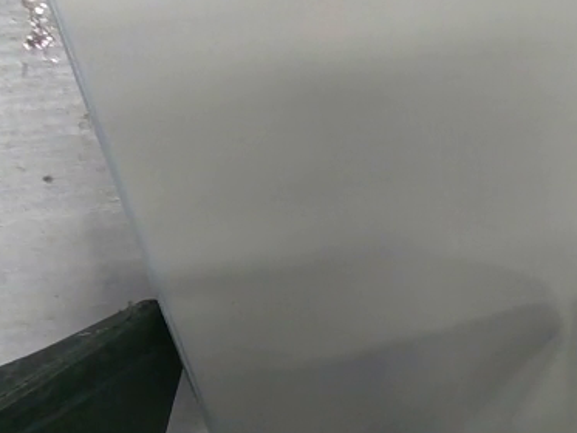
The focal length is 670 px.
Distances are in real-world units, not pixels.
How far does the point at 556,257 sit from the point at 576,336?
0.022 meters

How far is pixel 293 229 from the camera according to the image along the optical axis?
14.2 centimetres

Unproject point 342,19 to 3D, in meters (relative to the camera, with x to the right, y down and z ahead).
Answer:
(0.011, -0.040, 0.136)

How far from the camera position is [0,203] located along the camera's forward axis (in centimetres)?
15.1

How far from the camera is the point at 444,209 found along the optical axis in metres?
0.146

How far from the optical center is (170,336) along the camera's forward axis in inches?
5.59

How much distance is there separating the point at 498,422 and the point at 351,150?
0.254 ft

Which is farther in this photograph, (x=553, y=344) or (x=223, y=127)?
(x=553, y=344)

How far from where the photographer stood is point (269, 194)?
0.139 metres

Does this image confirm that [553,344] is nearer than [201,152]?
No

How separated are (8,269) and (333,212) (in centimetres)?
7.0

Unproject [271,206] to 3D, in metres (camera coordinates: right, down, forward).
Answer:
(-0.003, -0.002, 0.140)

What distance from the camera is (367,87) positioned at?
0.139 metres

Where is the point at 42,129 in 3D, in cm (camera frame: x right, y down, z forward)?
(-5.0, -1.8, 14.9)

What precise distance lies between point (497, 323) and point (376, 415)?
1.41 inches

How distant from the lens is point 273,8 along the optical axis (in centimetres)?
13.4

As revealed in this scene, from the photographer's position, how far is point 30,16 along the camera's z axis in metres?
0.145

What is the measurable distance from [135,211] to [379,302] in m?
0.055

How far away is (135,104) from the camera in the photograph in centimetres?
13.3

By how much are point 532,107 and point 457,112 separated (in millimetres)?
19
